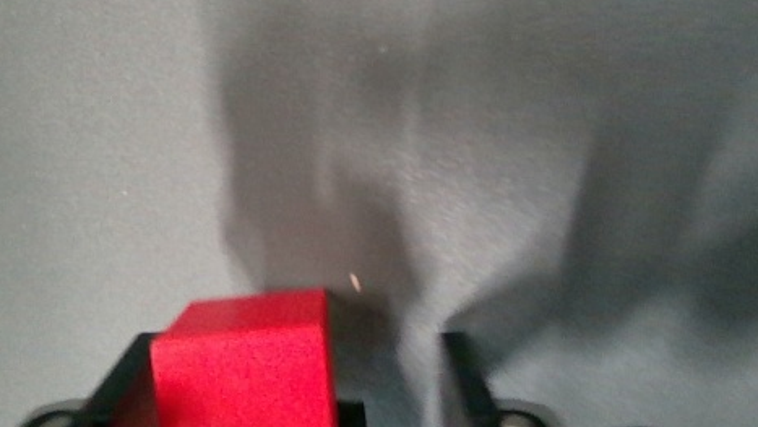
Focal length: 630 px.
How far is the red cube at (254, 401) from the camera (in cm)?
12.5
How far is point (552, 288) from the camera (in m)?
0.13
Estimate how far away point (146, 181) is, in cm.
16.4
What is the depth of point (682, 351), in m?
0.12
